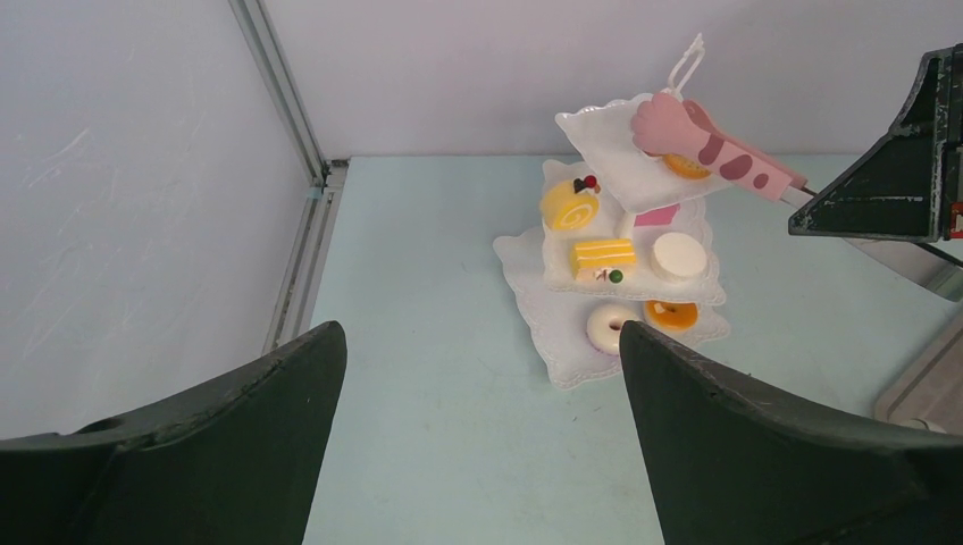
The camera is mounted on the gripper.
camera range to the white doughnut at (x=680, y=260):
51.7cm
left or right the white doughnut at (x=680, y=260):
Right
